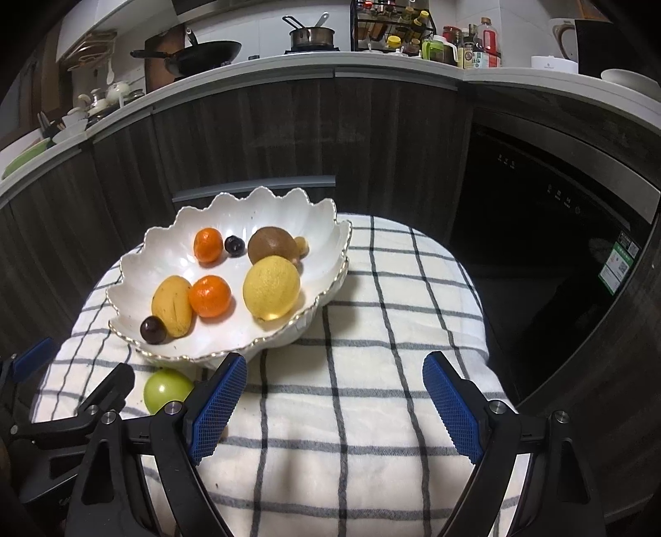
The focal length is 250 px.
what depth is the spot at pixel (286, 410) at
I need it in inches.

about 7.4 inches

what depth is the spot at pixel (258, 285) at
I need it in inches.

about 8.6 inches

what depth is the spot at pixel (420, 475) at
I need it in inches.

about 5.5 inches

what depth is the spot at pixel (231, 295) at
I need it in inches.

about 10.0 inches

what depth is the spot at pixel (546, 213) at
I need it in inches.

about 13.6 inches

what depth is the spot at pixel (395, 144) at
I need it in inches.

about 26.0 inches

